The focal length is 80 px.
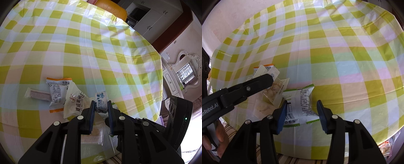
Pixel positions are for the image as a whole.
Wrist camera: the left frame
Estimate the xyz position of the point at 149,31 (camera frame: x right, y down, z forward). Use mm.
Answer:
(1192, -1300, 1329)

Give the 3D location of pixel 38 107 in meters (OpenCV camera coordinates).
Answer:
(-0.122, 0.045, 0.108)

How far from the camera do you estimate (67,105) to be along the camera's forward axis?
0.11 metres

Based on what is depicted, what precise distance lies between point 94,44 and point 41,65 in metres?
0.23

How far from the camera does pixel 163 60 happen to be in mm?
1048

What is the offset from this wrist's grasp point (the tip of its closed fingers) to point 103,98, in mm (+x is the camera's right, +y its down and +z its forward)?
(4, -11, -2)

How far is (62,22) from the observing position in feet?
0.79

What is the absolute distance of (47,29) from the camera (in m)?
0.20

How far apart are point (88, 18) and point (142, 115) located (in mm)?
537

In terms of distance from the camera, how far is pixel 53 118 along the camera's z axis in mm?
117

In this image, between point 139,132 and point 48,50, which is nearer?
point 139,132

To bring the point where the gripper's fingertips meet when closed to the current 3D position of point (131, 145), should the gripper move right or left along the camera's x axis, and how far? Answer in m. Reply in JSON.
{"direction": "right", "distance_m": 0.022}

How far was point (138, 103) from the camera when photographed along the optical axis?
0.27 metres

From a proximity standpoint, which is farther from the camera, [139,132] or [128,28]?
[128,28]

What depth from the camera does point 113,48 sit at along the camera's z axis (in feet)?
1.16

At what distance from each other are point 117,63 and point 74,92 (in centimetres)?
24.1

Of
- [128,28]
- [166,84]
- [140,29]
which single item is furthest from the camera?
[140,29]

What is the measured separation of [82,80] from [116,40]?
1.069 feet

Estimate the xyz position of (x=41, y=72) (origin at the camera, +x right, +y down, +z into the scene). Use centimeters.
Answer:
(-14.1, -2.8, 14.3)

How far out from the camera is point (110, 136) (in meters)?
0.15

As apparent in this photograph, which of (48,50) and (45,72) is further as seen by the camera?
(48,50)

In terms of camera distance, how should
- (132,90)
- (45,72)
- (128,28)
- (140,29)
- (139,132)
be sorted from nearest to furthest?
(139,132), (45,72), (132,90), (128,28), (140,29)

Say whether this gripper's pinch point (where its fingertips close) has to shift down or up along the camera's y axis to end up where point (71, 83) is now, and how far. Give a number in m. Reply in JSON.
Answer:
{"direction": "up", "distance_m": 0.036}

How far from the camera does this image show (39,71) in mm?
140

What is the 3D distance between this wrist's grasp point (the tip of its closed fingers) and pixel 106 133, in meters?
0.08

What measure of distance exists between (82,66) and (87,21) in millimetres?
300

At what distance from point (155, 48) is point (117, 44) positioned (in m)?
1.41
